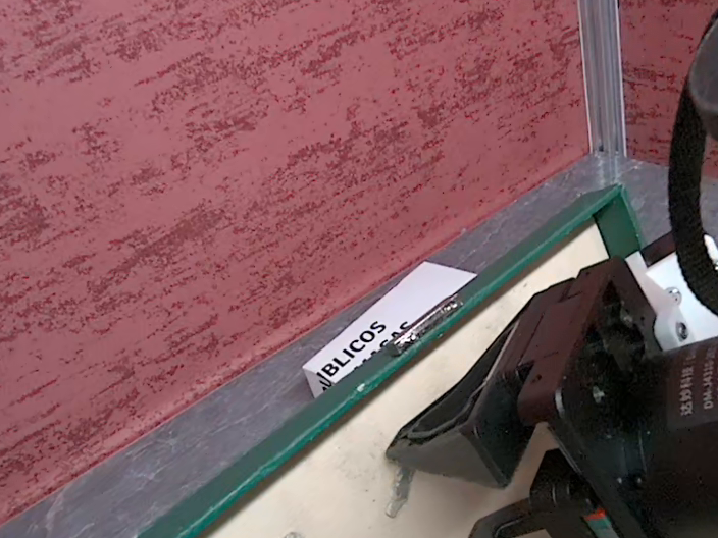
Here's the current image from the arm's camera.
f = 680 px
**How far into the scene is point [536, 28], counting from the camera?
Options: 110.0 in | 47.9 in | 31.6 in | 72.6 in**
31.6 in

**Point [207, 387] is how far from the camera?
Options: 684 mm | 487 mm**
684 mm

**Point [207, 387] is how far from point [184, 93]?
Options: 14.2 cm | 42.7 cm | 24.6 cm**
24.6 cm

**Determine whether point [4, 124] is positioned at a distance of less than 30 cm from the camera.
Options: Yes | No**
No

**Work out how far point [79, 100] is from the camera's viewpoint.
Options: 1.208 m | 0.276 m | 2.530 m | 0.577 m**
0.577 m

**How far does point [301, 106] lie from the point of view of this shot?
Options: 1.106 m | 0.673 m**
0.673 m

